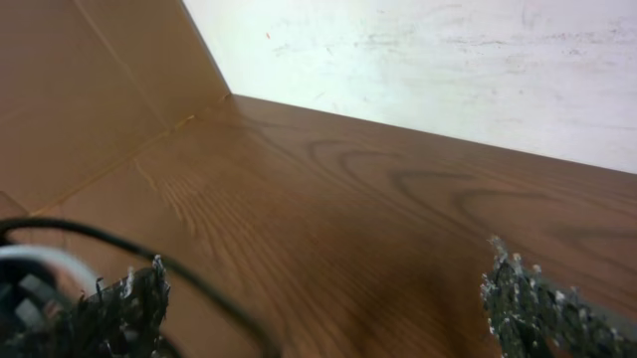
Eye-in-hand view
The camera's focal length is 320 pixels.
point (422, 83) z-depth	45 centimeters
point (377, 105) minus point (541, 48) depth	23 centimeters
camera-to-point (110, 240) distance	58 centimeters
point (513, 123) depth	39 centimeters
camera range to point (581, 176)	35 centimeters
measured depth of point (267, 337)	33 centimeters
